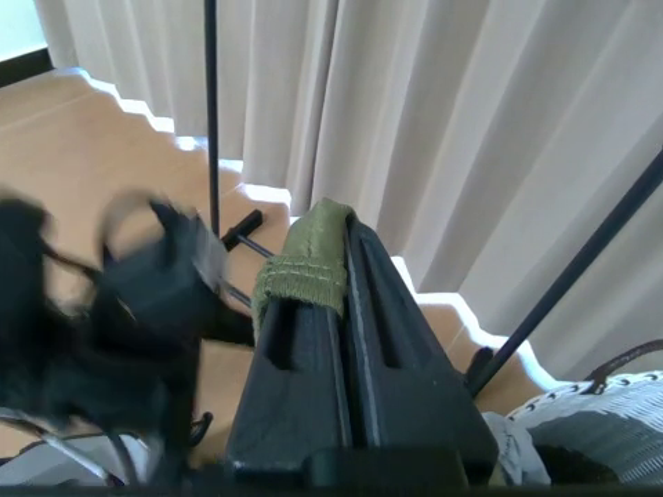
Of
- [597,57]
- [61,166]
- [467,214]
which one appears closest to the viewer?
[597,57]

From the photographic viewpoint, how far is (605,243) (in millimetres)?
592

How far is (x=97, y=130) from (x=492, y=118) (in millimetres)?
1231

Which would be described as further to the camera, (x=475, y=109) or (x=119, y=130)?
(x=119, y=130)

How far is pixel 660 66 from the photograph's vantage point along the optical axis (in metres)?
0.675

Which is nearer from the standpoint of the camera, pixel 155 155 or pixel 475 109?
pixel 475 109

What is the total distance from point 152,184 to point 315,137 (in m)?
0.540

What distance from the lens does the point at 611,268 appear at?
0.945m

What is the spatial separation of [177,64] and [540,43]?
0.832m

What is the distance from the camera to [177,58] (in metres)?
1.111

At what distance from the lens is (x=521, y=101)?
79.6 centimetres

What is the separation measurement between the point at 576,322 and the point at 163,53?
4.008 ft

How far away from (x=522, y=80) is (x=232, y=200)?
32.47 inches

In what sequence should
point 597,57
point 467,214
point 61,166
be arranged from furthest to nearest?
point 61,166, point 467,214, point 597,57

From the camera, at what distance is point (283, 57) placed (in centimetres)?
99.2

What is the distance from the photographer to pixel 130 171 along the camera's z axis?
1338mm

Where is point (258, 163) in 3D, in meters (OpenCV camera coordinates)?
(-0.197, -0.233, 1.239)

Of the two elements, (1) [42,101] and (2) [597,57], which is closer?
(2) [597,57]

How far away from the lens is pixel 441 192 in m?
1.025

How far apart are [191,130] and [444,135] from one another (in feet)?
2.375

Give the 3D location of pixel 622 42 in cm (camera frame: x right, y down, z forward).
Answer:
(41.8, -29.7, 67.9)

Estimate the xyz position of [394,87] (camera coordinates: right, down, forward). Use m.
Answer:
(0.123, -0.313, 0.892)

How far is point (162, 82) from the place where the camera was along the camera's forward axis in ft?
4.203
